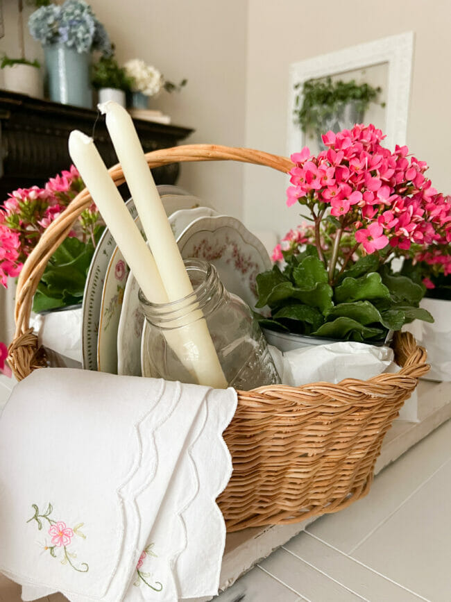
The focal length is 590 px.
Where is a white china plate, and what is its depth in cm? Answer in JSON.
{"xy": [102, 269], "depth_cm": 55.3}
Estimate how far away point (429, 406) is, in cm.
70.7
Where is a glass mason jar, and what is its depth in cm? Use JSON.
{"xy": [221, 328], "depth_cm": 50.7}
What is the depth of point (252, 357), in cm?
52.0
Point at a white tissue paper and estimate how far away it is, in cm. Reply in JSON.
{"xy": [332, 362], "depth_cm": 52.1}
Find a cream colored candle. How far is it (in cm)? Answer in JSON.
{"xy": [161, 239], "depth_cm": 45.1}
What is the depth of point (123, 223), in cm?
43.3
